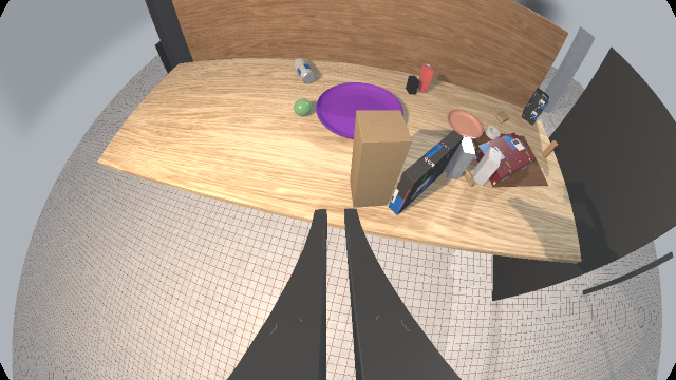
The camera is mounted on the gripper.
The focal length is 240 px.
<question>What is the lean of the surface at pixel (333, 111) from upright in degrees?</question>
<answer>89</answer>
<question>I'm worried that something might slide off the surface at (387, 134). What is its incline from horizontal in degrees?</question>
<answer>0</answer>
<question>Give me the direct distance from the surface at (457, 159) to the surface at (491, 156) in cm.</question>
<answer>10.0</answer>
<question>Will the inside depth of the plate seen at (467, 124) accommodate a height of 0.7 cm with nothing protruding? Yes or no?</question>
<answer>yes</answer>
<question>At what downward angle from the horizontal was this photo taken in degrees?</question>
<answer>60</answer>
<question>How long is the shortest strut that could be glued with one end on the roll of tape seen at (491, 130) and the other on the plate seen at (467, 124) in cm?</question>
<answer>2.0</answer>
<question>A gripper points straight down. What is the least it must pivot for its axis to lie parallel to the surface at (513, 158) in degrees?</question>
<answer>90</answer>
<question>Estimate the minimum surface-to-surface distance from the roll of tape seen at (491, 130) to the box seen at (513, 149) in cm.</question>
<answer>1.7</answer>
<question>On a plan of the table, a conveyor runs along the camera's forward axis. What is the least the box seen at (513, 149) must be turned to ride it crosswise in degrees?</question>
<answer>22</answer>
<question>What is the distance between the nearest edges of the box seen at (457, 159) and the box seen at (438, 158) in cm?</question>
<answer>1.1</answer>
